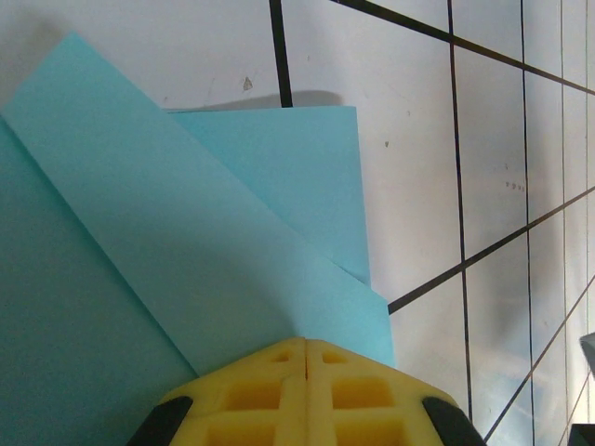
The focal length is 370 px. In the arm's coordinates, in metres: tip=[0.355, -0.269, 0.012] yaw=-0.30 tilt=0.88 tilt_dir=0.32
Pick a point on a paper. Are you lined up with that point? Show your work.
Paper: pixel (228, 279)
Spot straight below the gripper: (290, 354)
Offset right in the picture: about -0.023 m
Offset up in the picture: about 0.022 m
Picture right, in the arm's axes = (cos(yaw), sin(yaw)) = (cos(-0.30), sin(-0.30)) = (0.955, -0.296)
Picture up, in the arm's axes = (-sin(yaw), cos(yaw)) = (0.296, 0.955)
Move = offset right * picture right + offset up * picture up = -0.023 * (0.955, -0.296) + 0.022 * (0.296, 0.955) = (-0.015, 0.028) m
Goal = tip + move = (0.355, -0.269) + (-0.015, 0.028) = (0.340, -0.241) m
Length of the move = sqrt((-0.015)^2 + 0.028^2) = 0.032 m
Lined up (within 0.02 m)? 0.032 >= 0.02, so no
